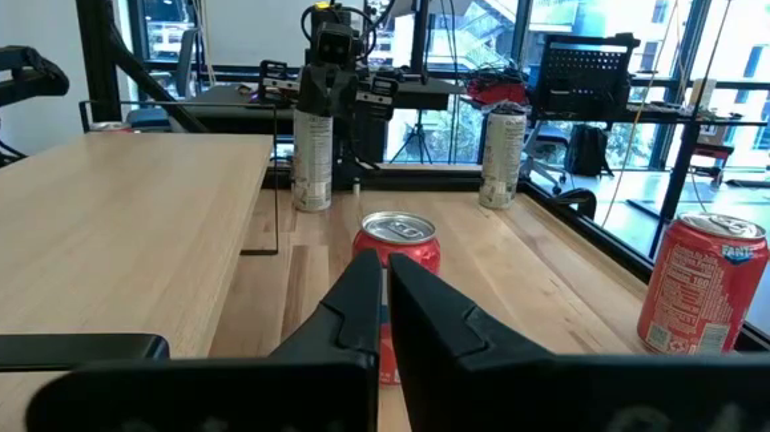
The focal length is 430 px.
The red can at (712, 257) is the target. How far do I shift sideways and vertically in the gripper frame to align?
right by 10.3 inches, then down by 4.1 inches

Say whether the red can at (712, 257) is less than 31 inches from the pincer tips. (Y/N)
Y

